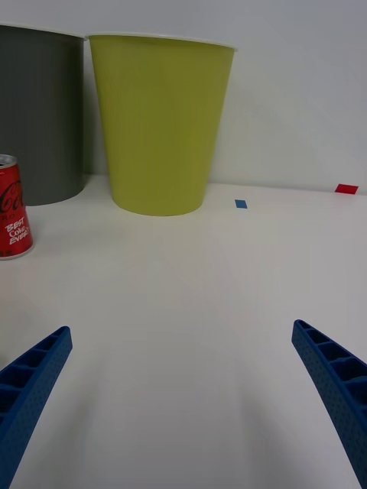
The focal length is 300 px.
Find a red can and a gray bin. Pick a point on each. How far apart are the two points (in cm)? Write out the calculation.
Red can: at (13, 207), depth: about 31.0 cm
Gray bin: at (39, 115), depth: about 39.5 cm
Difference in the image plane: about 13.4 cm
Depth difference = 39.5 - 31.0 = 8.5 cm
Distance = sqrt(difference in the image plane^2 + depth difference^2) = sqrt(13.4^2 + 8.5^2) = 15.9 cm
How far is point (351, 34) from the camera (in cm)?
47.4
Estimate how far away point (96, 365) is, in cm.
22.6
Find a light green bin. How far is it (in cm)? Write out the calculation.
Location: (158, 126)
Edges: (146, 215), (162, 38)
Apparent span = sqrt((162 - 146)^2 + (215 - 38)^2) = 178 px
Actual span: about 22.5 cm
Depth = focal length * actual span / apparent span = 300 * 22.5 / 178 = 37.9 cm
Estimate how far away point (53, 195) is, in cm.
46.4
